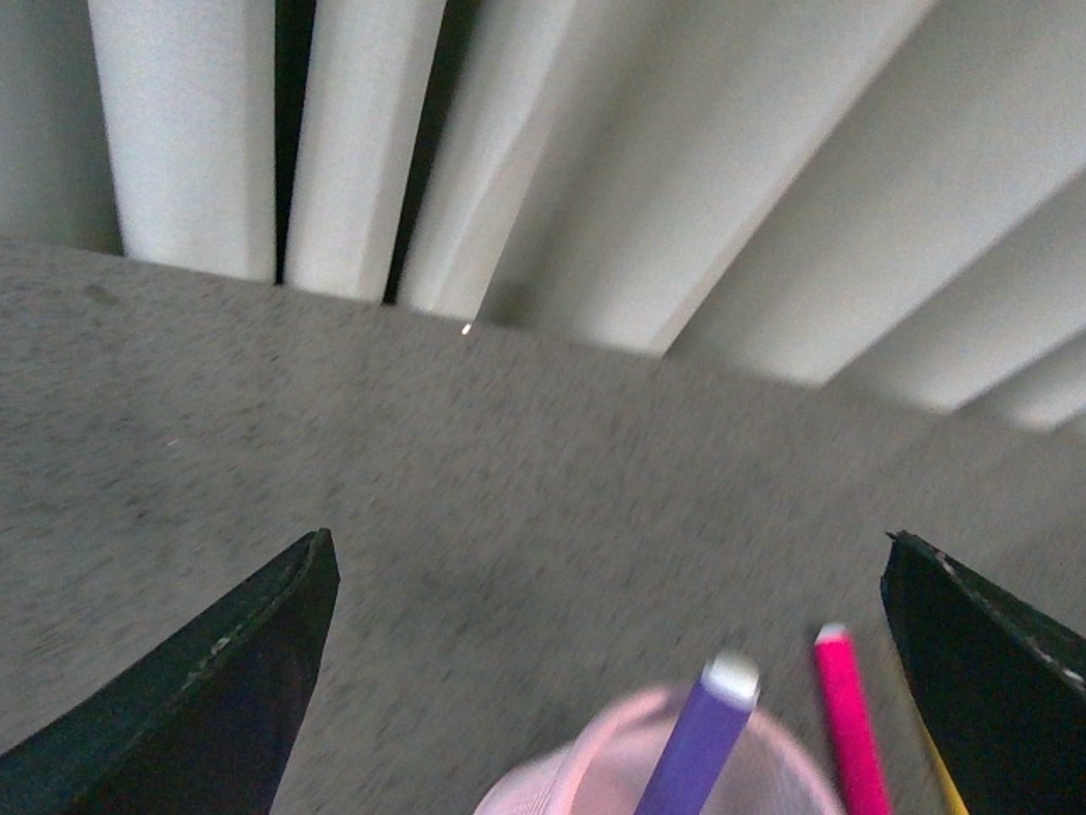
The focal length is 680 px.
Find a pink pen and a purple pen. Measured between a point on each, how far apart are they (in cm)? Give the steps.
Pink pen: pixel (850, 759), depth ~ 30.2 cm
Purple pen: pixel (722, 700), depth ~ 16.6 cm
Offset in the image plane ~ 12.7 cm
Depth offset = 30.2 - 16.6 = 13.6 cm
Straight-line distance = sqrt(offset in the image plane**2 + depth offset**2) = sqrt(12.7**2 + 13.6**2) = 18.6 cm
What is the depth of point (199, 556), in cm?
25.5
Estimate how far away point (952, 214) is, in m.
0.358
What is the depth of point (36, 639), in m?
0.221
